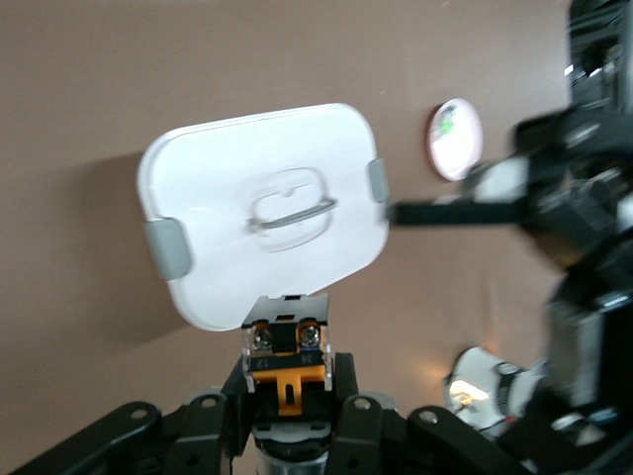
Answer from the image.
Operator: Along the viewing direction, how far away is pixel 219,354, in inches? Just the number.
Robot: 24.1
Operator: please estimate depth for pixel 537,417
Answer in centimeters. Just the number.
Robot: 25.6
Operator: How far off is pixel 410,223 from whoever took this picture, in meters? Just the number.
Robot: 0.226
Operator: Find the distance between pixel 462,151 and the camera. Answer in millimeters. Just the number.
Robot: 918
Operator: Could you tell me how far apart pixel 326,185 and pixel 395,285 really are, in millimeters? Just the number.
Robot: 389
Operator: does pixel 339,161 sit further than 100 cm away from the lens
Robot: No.
